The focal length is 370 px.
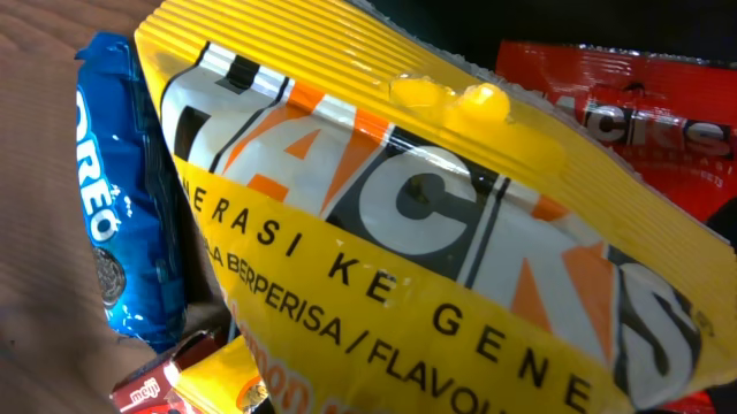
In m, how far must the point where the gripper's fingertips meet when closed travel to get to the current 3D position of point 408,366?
0.040

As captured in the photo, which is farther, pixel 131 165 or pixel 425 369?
pixel 131 165

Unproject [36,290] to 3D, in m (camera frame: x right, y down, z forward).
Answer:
(-0.245, 0.063, 0.275)

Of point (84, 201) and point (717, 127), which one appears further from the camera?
point (84, 201)

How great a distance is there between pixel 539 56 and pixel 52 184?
315 mm

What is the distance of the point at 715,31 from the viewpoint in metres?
0.162

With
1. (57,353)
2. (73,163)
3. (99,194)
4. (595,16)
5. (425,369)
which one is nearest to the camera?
(425,369)

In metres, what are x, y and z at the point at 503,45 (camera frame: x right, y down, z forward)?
(0.059, -0.068, 0.159)

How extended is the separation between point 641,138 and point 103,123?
0.254 metres

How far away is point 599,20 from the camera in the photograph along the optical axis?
0.561 ft

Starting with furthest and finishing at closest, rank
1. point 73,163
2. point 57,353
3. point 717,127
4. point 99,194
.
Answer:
point 57,353
point 73,163
point 99,194
point 717,127

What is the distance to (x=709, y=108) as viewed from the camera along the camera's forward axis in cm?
13.8

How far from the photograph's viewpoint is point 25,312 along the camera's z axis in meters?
0.280

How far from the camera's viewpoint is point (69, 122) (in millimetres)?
251

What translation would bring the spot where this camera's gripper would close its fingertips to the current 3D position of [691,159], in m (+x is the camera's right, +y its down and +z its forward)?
(0.122, -0.052, 0.044)

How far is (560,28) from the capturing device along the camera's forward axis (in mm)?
175

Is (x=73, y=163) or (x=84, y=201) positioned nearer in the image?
(x=84, y=201)

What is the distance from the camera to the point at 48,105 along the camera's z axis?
0.833 feet

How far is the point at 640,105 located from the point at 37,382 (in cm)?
42.5

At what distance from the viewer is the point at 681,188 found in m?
0.138

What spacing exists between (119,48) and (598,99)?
0.237 metres

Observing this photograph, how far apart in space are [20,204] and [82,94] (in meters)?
0.134

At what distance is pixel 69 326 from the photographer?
0.272m

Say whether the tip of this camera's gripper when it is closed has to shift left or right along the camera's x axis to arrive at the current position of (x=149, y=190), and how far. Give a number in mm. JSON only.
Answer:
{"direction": "left", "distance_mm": 123}

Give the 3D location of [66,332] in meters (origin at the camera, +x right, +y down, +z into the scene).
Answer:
(-0.221, 0.094, 0.273)

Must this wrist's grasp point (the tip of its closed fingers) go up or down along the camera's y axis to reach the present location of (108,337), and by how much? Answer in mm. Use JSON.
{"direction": "down", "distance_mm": 60}

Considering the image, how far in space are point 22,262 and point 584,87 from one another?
377 mm
